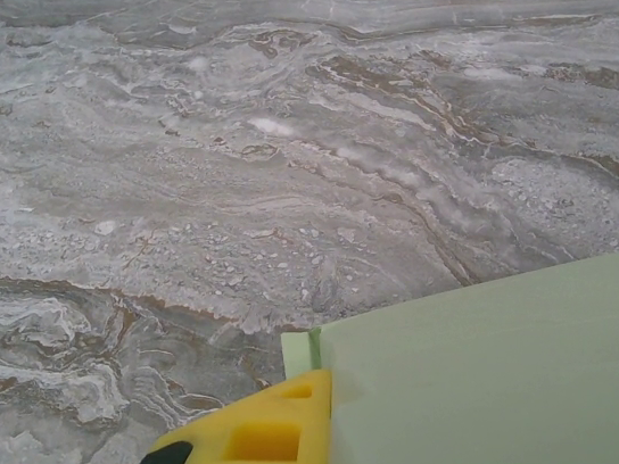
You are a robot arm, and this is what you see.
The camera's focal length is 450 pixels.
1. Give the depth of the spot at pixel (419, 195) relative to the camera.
9.1 inches
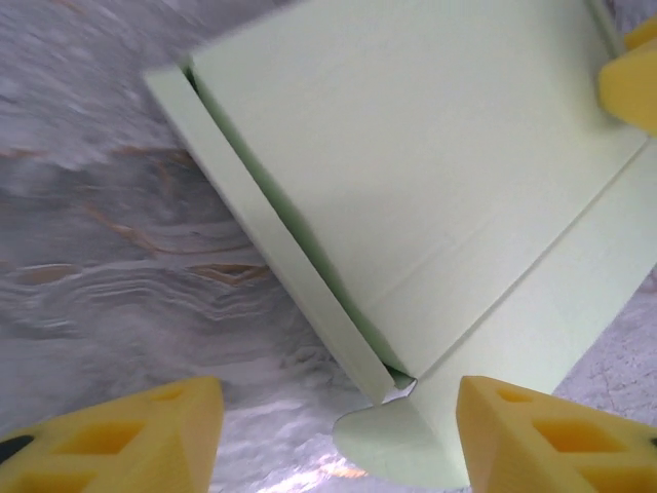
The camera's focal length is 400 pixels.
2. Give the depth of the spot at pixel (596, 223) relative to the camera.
5.5 inches
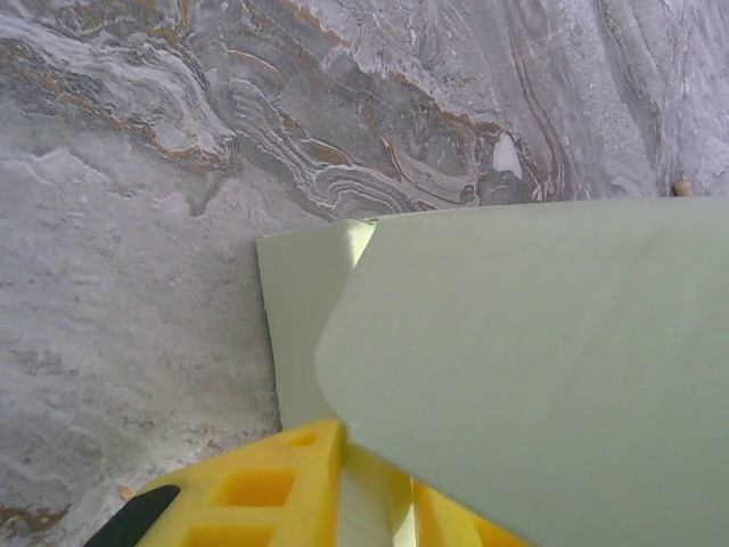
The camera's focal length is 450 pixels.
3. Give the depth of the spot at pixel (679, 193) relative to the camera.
13.2 inches
